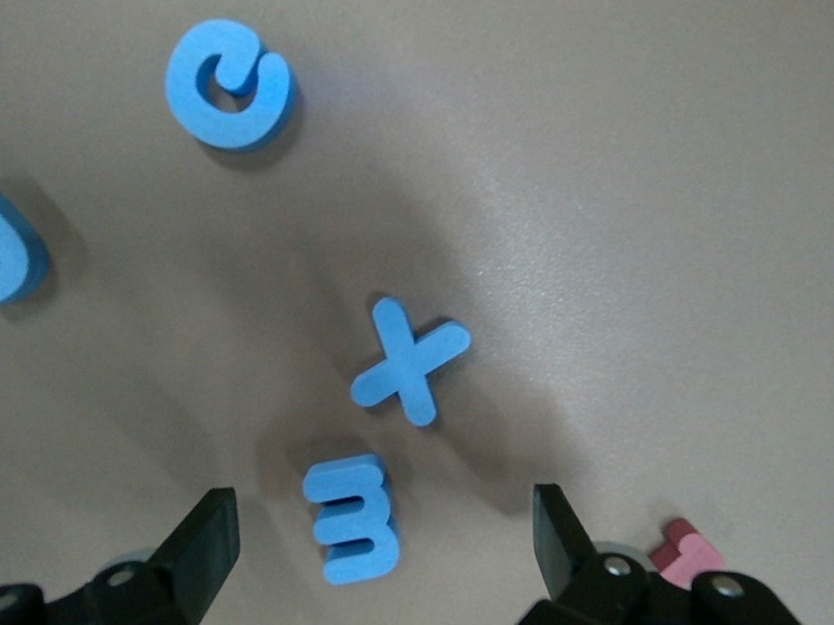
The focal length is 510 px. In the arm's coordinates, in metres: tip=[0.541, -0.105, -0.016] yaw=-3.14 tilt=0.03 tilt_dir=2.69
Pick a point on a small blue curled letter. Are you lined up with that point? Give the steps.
Small blue curled letter: at (222, 48)
Going straight down, the gripper lands at: (386, 498)
Gap right in the picture ≈ -0.039 m
Gap up in the picture ≈ 0.133 m
Picture right, in the arm's axes = (cos(yaw), sin(yaw)) = (cos(-3.14), sin(-3.14)) = (-1.000, -0.002)
Picture up, in the arm's axes = (-sin(yaw), cos(yaw)) = (0.002, -1.000)
Move = gap right · picture right + gap up · picture up = -0.039 · (-1.000, -0.002) + 0.133 · (0.002, -1.000) = (0.039, -0.133) m
New position = tip + move = (0.541, -0.105) + (0.039, -0.133) = (0.580, -0.238) m
Length of the move = √(0.039² + (-0.133)²) = 0.139 m
Lined up (within 0.02 m)? 0.139 ≥ 0.02, so no
